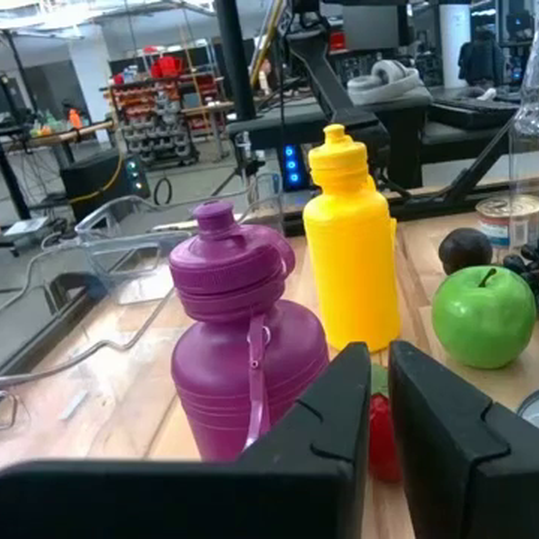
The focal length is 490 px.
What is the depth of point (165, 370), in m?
0.462
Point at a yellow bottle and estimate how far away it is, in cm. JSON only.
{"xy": [349, 223], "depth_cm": 38.2}
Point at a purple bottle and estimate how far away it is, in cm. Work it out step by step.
Pixel: (249, 357)
Endpoints: (175, 347), (293, 303)
Size in pixels = √((293 - 175)² + (347 - 303)²) = 126 px
Real size ≈ 5.5 cm
Depth = focal length · real size / size in pixels = 490 · 5.5 / 126 = 21.4 cm
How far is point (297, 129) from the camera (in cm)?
107.8
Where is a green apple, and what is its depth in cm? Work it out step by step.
Pixel: (485, 309)
Endpoints: (433, 317), (535, 317)
Size in pixels = 535 - 433 = 102 px
Real size ≈ 7.6 cm
Depth = focal length · real size / size in pixels = 490 · 7.6 / 102 = 36.5 cm
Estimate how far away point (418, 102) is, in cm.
102.6
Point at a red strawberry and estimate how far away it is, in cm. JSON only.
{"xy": [382, 451], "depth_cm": 28.7}
